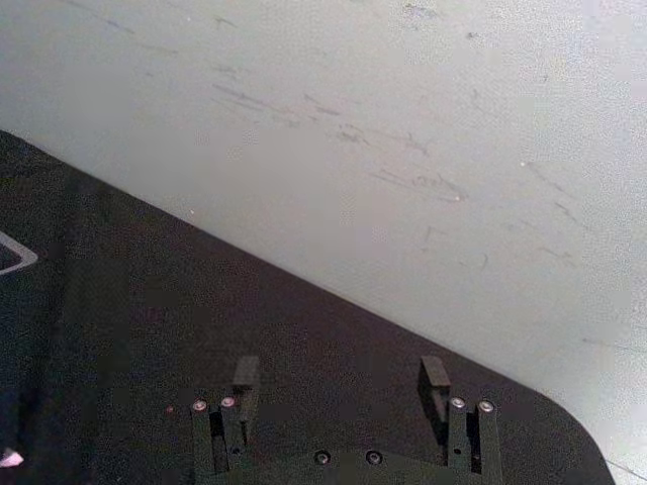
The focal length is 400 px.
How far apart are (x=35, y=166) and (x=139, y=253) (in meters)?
0.190

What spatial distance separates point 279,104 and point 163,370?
0.871ft

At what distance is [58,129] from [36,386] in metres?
0.360

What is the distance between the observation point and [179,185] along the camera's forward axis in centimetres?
46.1

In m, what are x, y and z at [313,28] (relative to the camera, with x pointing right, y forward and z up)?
(-0.007, 0.363, 0.196)

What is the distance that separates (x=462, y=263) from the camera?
40.2cm

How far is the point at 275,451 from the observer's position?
0.869 ft

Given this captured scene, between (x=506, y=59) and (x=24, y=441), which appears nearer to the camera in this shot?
(x=24, y=441)

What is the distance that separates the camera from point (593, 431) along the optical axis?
0.427m

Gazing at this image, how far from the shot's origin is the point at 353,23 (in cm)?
35.2

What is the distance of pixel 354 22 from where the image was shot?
35.1cm

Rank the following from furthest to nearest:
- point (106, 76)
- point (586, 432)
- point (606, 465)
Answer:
point (106, 76)
point (586, 432)
point (606, 465)

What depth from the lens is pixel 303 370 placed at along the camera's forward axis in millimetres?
329

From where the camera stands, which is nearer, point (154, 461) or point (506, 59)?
point (154, 461)

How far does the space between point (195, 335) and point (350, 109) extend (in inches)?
9.73

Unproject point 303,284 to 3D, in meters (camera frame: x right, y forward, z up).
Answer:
(-0.019, 0.434, -0.045)

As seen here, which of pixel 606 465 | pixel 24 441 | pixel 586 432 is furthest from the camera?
pixel 586 432

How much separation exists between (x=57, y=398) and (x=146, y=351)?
2.44 inches

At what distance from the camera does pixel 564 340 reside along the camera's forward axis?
15.76 inches

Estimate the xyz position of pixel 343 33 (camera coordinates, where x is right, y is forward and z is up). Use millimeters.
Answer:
(20, 357, 189)

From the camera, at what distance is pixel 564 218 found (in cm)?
36.1

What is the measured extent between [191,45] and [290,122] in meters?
0.128

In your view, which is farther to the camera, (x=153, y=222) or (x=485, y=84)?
(x=153, y=222)
